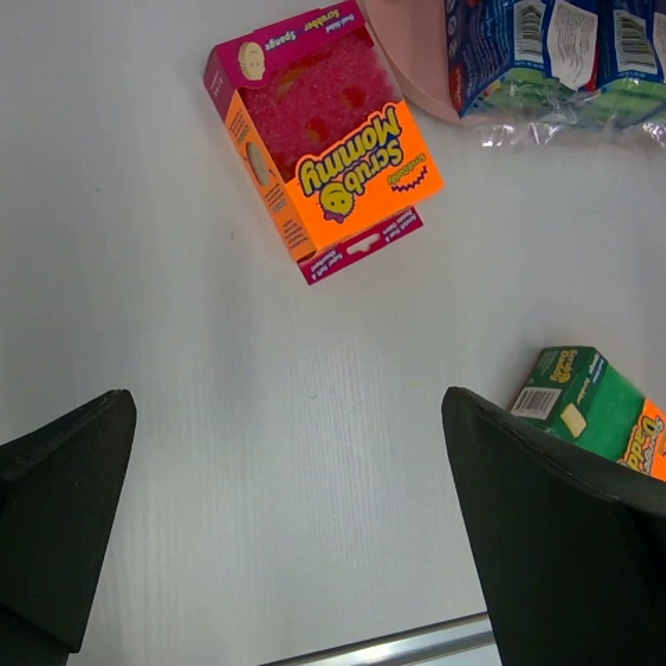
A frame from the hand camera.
> Are you pointing at the orange-and-magenta sponge pack closely enough that the miss is under 30 millimetres? Answer yes or no.
no
> What is the remaining forward travel for the fingers to reach the orange-and-magenta sponge pack in mm? Digits only.
234
